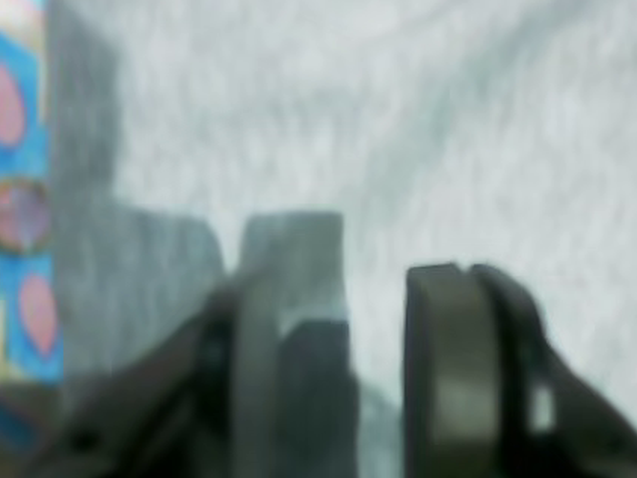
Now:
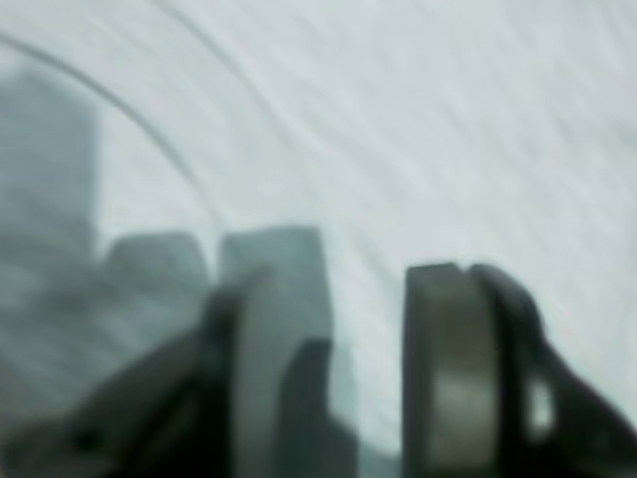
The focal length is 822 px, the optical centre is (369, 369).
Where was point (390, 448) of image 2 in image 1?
hidden
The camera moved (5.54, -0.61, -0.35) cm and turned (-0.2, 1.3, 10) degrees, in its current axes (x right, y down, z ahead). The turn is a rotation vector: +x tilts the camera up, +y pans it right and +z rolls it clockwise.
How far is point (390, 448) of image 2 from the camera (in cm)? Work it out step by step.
In image 1: hidden, so can't triangulate
Estimated depth: about 20.0 cm
